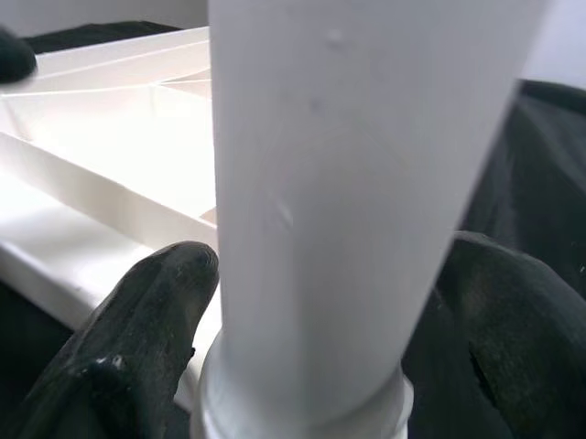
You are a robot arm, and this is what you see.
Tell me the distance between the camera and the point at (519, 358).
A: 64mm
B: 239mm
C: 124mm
A
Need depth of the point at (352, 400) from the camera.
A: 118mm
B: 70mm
B
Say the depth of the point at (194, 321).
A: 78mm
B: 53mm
A
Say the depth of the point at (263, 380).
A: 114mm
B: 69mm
B
